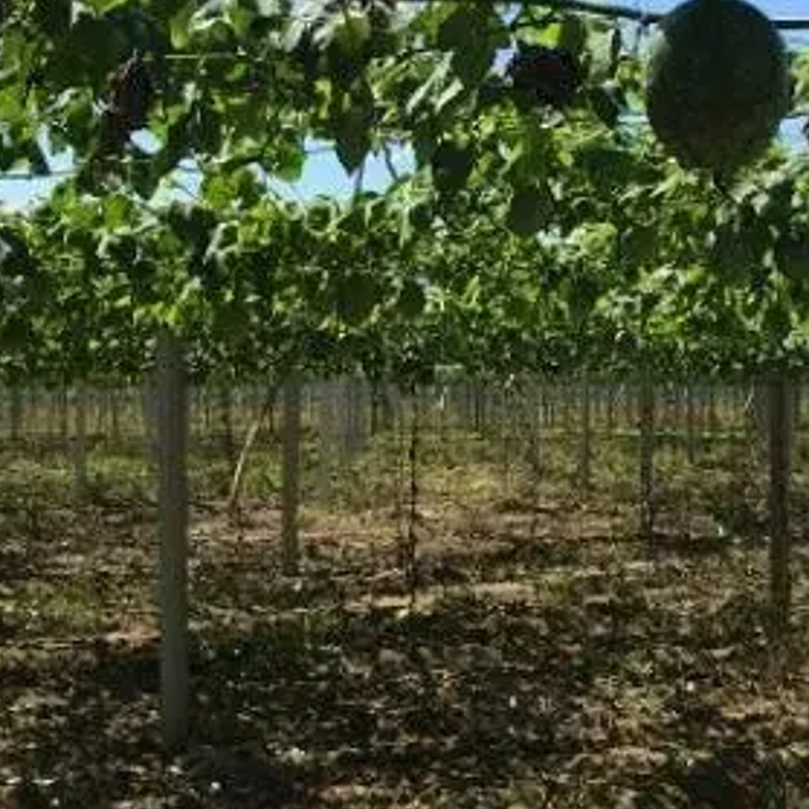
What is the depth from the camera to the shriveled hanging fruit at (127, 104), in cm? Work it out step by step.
Opposite edges: (143, 55), (112, 154)
Physical size across the view ≈ 20.6 cm
Apparent size = √((143 − 112)² + (154 − 55)²) = 104 px
Focal length ≈ 1570 px
Depth = focal length × physical size / apparent size = 1570 × 20.6 / 104 = 311.0 cm
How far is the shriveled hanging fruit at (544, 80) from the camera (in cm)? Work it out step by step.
Opposite edges: (505, 74), (583, 74)
Physical size across the view ≈ 13.1 cm
Apparent size = 583 − 505 = 78 px
Depth = focal length × physical size / apparent size = 1570 × 13.1 / 78 = 263.7 cm
